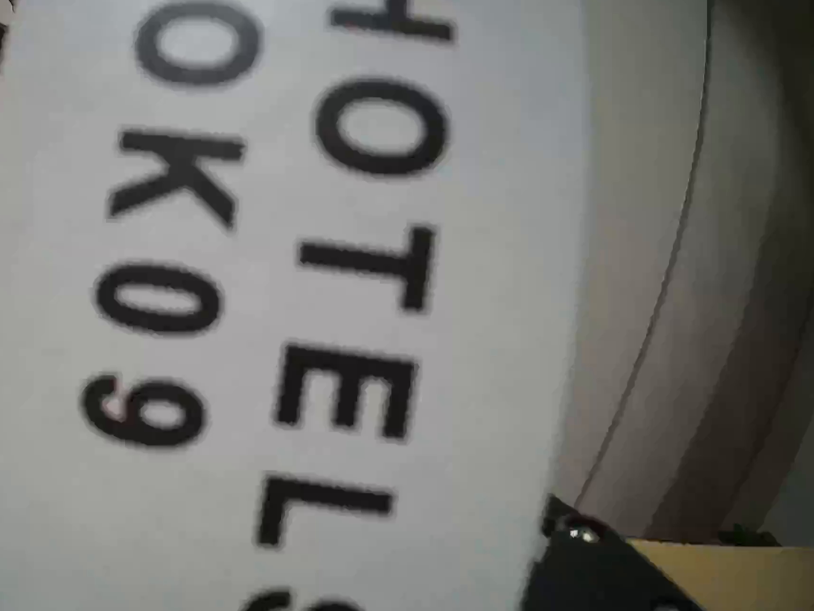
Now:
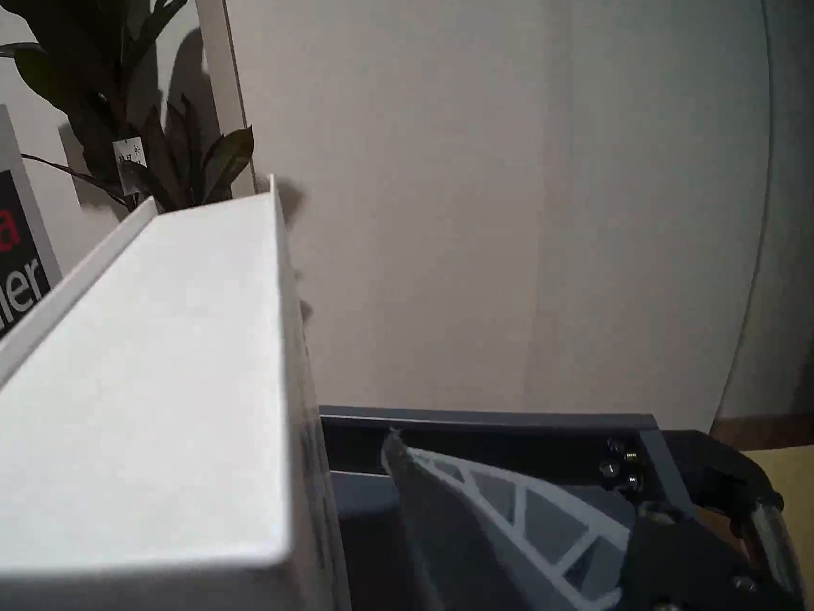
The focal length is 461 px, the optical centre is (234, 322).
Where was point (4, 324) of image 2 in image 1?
out of view
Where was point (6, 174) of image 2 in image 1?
out of view
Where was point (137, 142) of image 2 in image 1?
hidden
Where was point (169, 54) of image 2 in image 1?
hidden
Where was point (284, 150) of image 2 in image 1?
hidden
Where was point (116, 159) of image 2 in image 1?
hidden
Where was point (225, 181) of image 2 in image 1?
hidden
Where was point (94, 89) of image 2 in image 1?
hidden
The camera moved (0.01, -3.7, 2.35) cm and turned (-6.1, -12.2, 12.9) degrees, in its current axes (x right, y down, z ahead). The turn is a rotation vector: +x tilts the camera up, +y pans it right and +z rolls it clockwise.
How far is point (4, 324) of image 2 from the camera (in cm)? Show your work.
Match in image 1: out of view, so can't triangulate
Depth ≈ 19.9 cm
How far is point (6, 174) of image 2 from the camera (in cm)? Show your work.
Match in image 1: out of view, so can't triangulate
Depth ≈ 20.3 cm
